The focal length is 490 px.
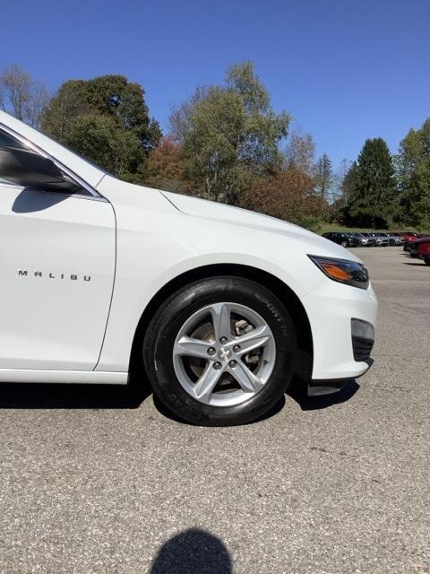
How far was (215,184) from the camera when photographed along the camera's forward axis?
1645 inches

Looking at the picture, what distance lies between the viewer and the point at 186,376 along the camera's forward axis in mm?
2686

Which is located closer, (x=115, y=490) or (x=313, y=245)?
(x=115, y=490)

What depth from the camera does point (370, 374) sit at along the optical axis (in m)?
3.94

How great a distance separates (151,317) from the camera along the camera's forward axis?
2.71 meters

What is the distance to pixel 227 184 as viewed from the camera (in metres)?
41.7

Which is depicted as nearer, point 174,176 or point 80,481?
point 80,481

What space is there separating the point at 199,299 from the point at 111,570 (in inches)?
52.1

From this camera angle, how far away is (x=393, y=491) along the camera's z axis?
2227mm

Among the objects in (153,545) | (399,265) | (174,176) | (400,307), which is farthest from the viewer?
(174,176)

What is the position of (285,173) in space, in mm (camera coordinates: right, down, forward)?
(5636, -9082, 38906)

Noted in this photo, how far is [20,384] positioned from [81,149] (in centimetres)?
3596

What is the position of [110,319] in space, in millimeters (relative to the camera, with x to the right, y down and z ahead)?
(-551, 173, 2564)

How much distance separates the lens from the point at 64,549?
5.86 ft

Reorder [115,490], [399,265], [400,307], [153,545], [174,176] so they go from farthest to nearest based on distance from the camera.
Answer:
[174,176]
[399,265]
[400,307]
[115,490]
[153,545]

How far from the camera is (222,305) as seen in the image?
104 inches

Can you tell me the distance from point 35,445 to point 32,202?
1256 millimetres

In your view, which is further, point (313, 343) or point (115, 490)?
point (313, 343)

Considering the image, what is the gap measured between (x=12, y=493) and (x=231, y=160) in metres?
40.9

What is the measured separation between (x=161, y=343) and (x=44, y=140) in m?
1.29

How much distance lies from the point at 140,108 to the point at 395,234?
112ft

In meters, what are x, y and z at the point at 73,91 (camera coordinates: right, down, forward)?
(-15.19, -20.97, 52.25)

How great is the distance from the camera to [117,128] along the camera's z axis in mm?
48812
